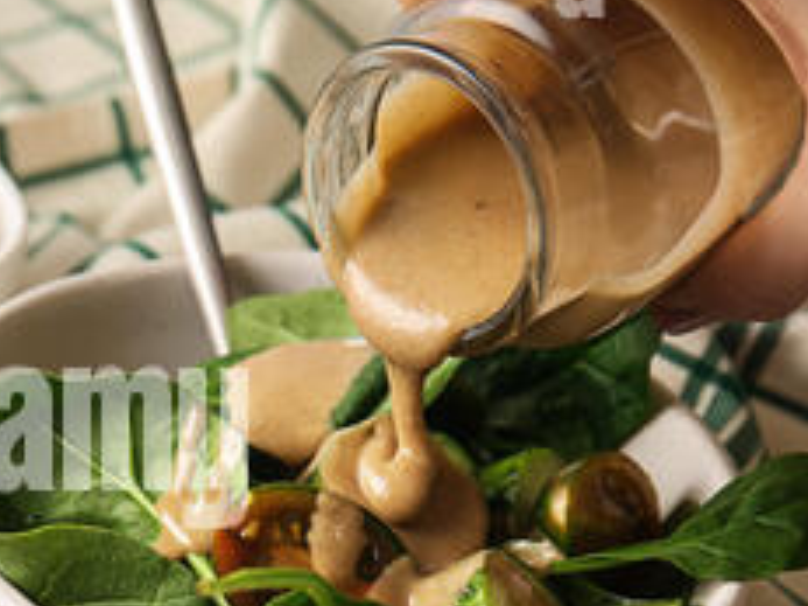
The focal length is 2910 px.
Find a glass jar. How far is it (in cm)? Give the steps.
Location: (547, 148)
Edges: (320, 239), (781, 57)
Span in pixels = √((781 − 320)² + (239 − 57)²) = 496 px
Actual span ≈ 9.5 cm
Depth = focal length × actual span / span in pixels = 2910 × 9.5 / 496 = 55.7 cm
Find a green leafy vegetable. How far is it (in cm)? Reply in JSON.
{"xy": [78, 506], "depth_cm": 63.0}
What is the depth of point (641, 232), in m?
0.558
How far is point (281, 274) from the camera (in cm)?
69.2
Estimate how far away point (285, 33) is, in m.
0.838
